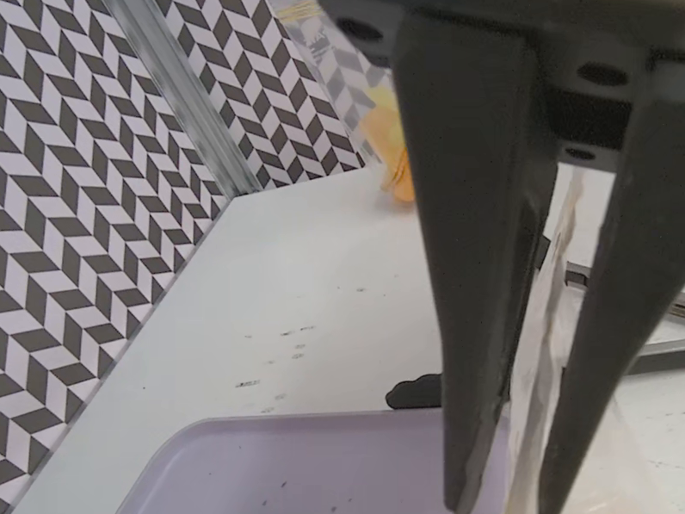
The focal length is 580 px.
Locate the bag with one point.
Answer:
(599, 512)

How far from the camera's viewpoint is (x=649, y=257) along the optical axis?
83 mm

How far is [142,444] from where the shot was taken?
46.7 centimetres

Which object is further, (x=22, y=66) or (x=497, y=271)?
(x=22, y=66)

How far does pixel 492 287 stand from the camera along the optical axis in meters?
0.093

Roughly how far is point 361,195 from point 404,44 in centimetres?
54.0

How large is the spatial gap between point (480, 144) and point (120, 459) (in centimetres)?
45.3

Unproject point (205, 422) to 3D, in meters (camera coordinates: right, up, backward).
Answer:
(-0.095, -0.115, -0.436)

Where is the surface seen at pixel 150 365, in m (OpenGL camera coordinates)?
(-0.161, -0.094, -0.544)

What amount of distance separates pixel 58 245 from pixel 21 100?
4.70 inches

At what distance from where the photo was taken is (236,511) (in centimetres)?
36.3

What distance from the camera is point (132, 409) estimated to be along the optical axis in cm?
50.8

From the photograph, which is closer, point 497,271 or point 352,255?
point 497,271

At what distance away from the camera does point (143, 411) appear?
499 millimetres

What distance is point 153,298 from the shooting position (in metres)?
0.668

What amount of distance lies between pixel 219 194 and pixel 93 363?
10.44 inches

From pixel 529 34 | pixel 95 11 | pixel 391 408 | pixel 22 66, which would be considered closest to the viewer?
pixel 529 34

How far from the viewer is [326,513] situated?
12.93 inches
